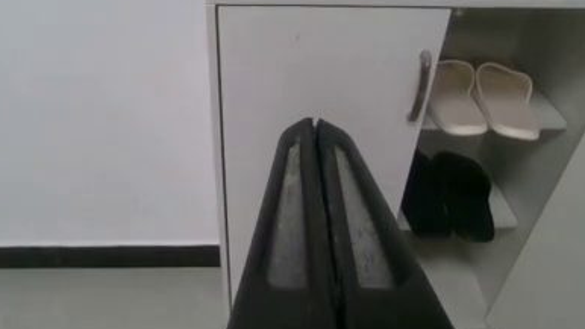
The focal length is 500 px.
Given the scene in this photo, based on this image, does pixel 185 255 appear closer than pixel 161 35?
No

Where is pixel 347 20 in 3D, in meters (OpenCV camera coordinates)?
(0.053, -0.140, 0.482)

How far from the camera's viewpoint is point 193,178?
3.129 ft

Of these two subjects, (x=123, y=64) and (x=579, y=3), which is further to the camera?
(x=123, y=64)

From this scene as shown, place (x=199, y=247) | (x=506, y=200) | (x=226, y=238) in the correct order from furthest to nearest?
(x=199, y=247), (x=506, y=200), (x=226, y=238)

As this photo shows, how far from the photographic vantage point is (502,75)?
709 mm

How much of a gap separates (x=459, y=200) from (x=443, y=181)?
4.4 centimetres

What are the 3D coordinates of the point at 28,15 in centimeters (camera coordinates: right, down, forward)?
(-39.9, -22.4, 72.5)

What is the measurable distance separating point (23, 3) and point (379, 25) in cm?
54.3

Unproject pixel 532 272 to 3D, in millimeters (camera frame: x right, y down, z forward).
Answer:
(367, 165, 773)

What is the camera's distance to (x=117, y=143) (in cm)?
88.6

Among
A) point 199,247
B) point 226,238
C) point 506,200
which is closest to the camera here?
point 226,238

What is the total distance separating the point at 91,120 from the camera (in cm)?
85.1

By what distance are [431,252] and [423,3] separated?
25.34 inches

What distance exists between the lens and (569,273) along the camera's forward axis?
72.5 cm

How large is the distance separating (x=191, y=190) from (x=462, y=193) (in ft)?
1.649

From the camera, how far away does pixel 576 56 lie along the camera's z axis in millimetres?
667

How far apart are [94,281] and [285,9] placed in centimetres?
84.2

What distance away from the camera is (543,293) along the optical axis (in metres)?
0.773

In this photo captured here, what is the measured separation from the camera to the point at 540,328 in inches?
31.72

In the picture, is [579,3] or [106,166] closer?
[579,3]

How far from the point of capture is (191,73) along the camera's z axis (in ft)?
2.646

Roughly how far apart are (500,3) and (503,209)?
45.9 centimetres
